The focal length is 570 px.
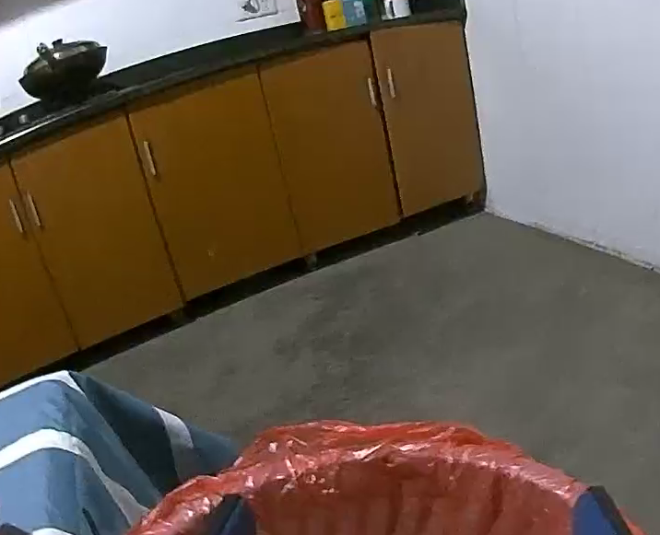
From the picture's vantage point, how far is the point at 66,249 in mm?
1602

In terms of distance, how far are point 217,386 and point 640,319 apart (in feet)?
3.535

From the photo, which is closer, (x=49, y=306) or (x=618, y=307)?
(x=618, y=307)

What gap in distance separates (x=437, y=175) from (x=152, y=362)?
1167 mm

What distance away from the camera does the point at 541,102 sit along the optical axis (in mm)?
1670

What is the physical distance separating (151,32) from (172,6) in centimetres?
13.0

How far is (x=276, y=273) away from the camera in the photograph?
1.987 meters

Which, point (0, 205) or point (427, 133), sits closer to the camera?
point (0, 205)

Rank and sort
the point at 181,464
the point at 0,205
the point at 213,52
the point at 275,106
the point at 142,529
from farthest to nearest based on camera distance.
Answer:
1. the point at 213,52
2. the point at 275,106
3. the point at 0,205
4. the point at 181,464
5. the point at 142,529

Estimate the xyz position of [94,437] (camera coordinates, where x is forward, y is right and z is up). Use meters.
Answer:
(0.463, -0.216, -0.143)

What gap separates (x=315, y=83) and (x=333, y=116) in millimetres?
126

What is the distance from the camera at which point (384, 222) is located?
1994mm

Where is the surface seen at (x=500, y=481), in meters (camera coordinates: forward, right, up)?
(0.272, 0.088, -0.111)

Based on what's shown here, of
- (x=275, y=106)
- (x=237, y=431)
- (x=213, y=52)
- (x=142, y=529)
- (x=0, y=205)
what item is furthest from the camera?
(x=213, y=52)

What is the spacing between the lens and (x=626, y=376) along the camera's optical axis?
104.7 cm

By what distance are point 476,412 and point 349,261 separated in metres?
0.977

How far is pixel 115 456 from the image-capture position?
1.574ft

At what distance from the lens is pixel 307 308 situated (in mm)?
1713

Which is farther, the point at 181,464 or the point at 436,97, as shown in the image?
the point at 436,97

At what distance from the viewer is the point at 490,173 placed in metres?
2.045

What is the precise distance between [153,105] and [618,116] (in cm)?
132.3

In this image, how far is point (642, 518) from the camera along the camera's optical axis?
71.9cm

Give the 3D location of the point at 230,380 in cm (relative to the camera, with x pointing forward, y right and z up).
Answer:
(144.2, -26.1, -28.7)
